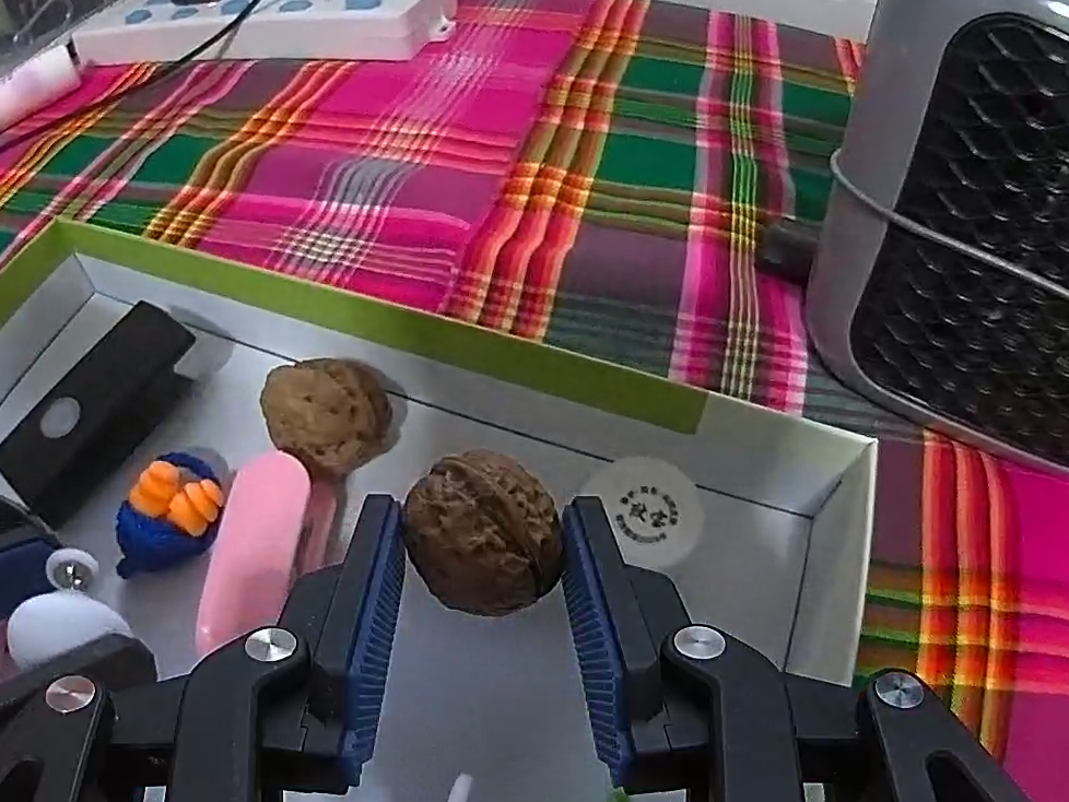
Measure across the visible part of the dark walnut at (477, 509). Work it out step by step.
True span ≈ 2.9 cm
Opposite edges: (467, 451), (497, 617)
Span in the image = √((497 − 467)² + (617 − 451)²) = 169 px
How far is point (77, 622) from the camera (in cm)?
9.8
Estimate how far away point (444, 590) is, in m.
0.108
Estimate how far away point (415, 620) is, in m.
0.136
